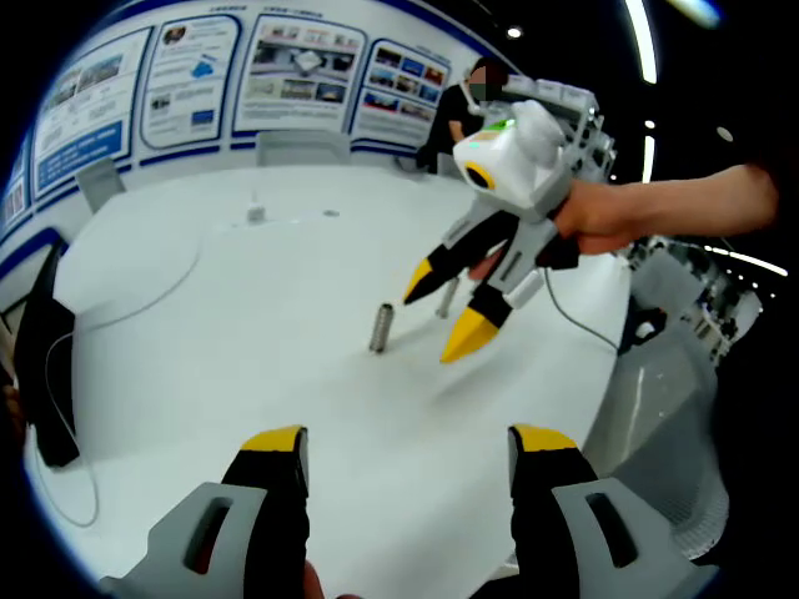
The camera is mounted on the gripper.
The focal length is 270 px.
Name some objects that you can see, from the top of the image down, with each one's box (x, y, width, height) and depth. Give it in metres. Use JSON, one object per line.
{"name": "wall poster", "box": [351, 40, 98, 107], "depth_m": 1.898}
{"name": "gray chair", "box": [256, 130, 95, 36], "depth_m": 0.870}
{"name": "gray chair", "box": [437, 153, 26, 28], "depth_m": 1.450}
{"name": "metal spring", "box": [436, 277, 23, 41], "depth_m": 0.336}
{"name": "metal spring", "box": [368, 303, 27, 50], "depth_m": 0.238}

